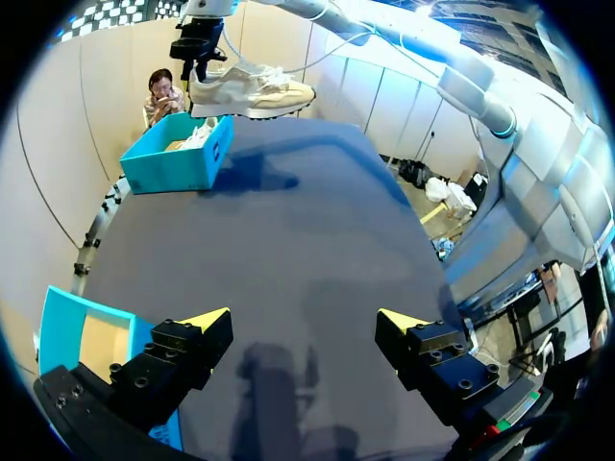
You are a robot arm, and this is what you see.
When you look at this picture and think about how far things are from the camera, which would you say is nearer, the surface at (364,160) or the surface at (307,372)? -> The surface at (307,372).
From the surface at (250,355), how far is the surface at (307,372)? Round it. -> 10 cm.
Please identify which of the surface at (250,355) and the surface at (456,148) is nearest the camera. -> The surface at (250,355).
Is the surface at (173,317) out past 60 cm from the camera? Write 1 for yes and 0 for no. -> 0
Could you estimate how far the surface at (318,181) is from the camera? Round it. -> 62 cm.
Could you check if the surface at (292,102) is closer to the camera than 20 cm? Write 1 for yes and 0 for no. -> 0
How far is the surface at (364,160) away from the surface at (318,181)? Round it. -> 28 cm.
